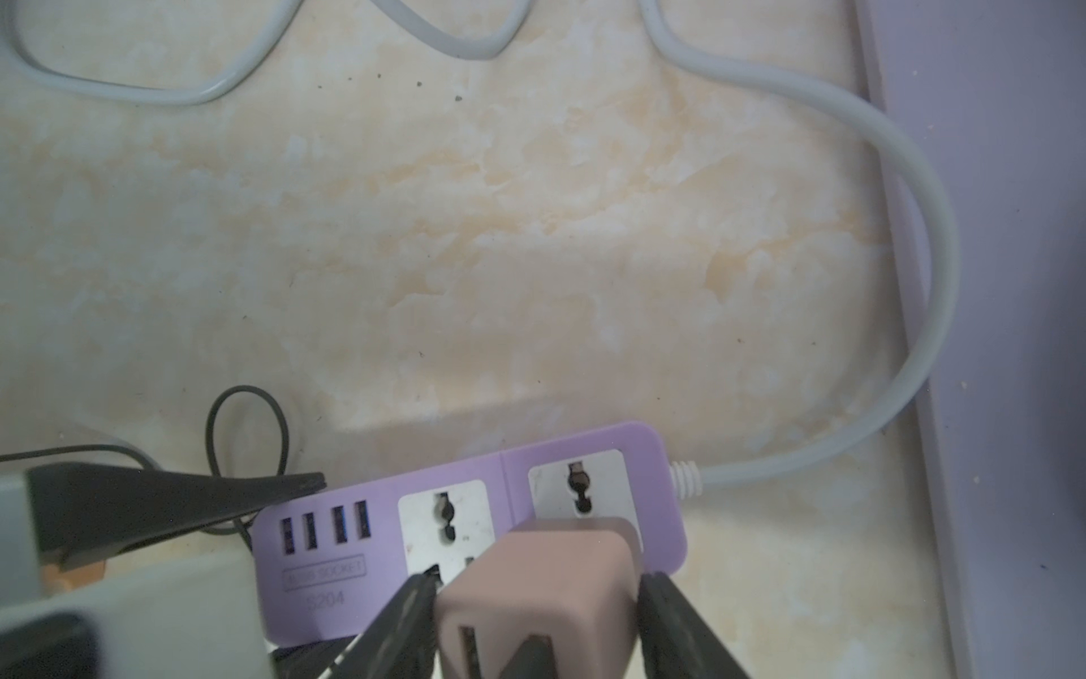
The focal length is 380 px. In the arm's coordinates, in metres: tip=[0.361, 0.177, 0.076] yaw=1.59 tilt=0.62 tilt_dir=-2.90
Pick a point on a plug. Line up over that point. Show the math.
Plug: at (546, 564)
Where the gripper would land: (540, 566)
Gap right in the image ≈ 0.003 m
Gap up in the image ≈ 0.004 m
Image right, in the arm's axes = (cos(yaw), sin(yaw)) = (cos(1.59), sin(1.59)) = (-0.019, 1.000)
Image up, in the arm's axes = (-sin(yaw), cos(yaw)) = (-1.000, -0.019)
Move = gap right * image right + gap up * image up = 0.003 * (-0.019, 1.000) + 0.004 * (-1.000, -0.019) = (-0.004, 0.003) m
New position = tip + move = (0.361, 0.177) + (-0.004, 0.003) = (0.357, 0.180) m
Length of the move = sqrt((-0.004)^2 + 0.003^2) = 0.005 m
Lined up already (within 0.02 m)? 0.005 < 0.02, so yes
